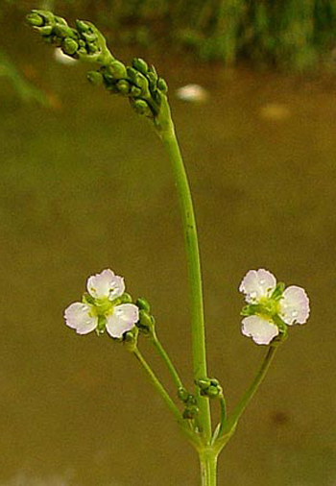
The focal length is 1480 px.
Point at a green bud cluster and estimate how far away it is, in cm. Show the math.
Pixel: (109, 66)
Opposite edges: (32, 11), (165, 108)
Size in pixels = √((165 - 32)² + (108 - 11)²) = 165 px
Actual size ≈ 2.2 cm
Distance = focal length × actual size / size in pixels = 1480 × 2.2 / 165 = 19.7 cm
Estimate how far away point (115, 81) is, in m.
0.201
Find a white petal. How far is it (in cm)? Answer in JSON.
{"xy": [106, 285], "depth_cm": 21.5}
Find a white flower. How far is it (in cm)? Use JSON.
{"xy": [271, 305], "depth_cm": 21.0}
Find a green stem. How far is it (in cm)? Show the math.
Pixel: (191, 269)
Opposite edges: (168, 113), (208, 442)
Size in pixels = √((208 - 168)² + (442 - 113)²) = 331 px
Actual size ≈ 4.6 cm
Distance = focal length × actual size / size in pixels = 1480 × 4.6 / 331 = 20.6 cm
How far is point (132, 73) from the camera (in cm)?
19.9
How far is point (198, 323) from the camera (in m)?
0.211
